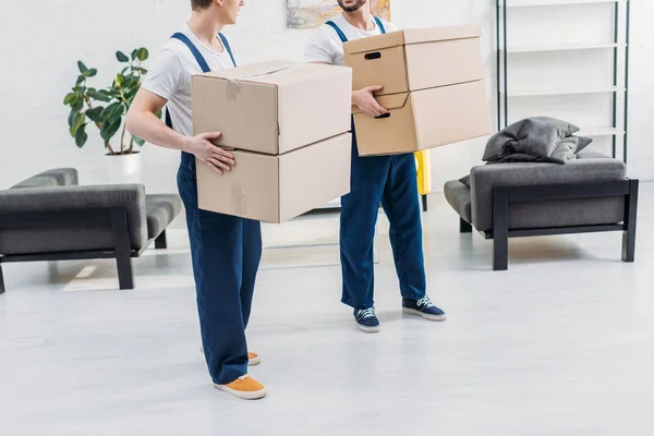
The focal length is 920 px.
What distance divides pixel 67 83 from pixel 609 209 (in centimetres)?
392

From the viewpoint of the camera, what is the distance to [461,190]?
493cm

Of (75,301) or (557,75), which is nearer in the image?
(75,301)

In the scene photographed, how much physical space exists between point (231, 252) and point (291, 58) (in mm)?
3890

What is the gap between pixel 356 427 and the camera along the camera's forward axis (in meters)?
2.80

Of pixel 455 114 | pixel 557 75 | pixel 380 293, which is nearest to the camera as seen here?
pixel 455 114

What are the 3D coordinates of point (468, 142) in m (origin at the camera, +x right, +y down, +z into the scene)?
(1.04, -0.56, 6.79)

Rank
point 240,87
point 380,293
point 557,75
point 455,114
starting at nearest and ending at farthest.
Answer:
point 240,87, point 455,114, point 380,293, point 557,75

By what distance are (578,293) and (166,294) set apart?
1.88 metres

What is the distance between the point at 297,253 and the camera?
16.7 ft

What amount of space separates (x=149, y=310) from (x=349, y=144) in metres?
1.56

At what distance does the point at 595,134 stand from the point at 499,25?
1036 millimetres

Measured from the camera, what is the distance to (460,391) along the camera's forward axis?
304 centimetres

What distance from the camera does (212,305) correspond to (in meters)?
2.97

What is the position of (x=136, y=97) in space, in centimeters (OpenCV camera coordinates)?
(-57, -36, 278)

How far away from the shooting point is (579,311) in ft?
12.6

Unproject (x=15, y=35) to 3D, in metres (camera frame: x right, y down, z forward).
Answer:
(-2.19, -1.28, 6.49)

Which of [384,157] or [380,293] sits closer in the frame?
[384,157]

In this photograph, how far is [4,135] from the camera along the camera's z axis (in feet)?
21.7

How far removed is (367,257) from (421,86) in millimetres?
753

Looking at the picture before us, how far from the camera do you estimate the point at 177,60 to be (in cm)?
276

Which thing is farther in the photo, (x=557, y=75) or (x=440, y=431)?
(x=557, y=75)

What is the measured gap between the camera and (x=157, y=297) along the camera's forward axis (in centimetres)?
430
